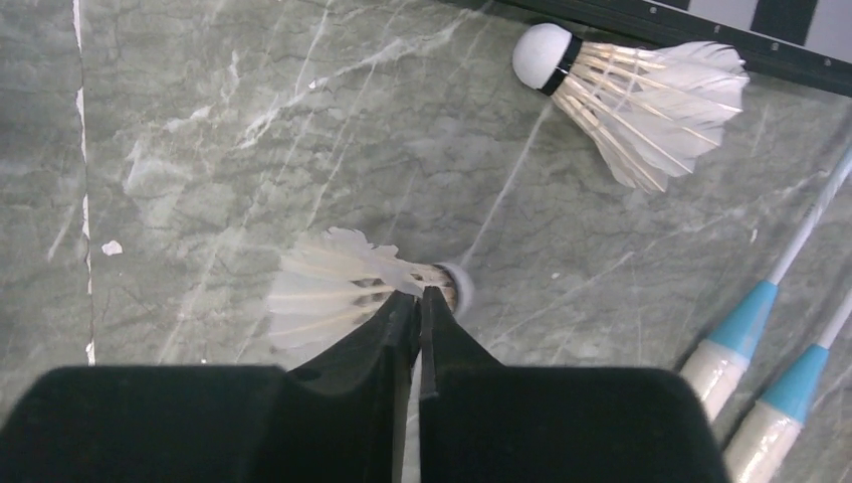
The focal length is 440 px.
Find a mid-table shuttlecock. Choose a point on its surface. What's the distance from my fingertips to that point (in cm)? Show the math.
Where the fingertips would meet: pixel (416, 294), depth ~ 14.9 cm
Mid-table shuttlecock: pixel (652, 101), depth ~ 17.1 cm
Ahead = object depth - fingertip depth = 17.1 - 14.9 = 2.2 cm
Right of the fingertips ~ 9.2 cm
Down from the fingertips ~ -7.3 cm
Straight-line distance = sqrt(ahead**2 + right**2 + down**2) = sqrt(2.2**2 + 9.2**2 + (-7.3)**2) = 11.9 cm
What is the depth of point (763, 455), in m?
0.265
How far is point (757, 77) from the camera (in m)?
0.234
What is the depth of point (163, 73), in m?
0.168
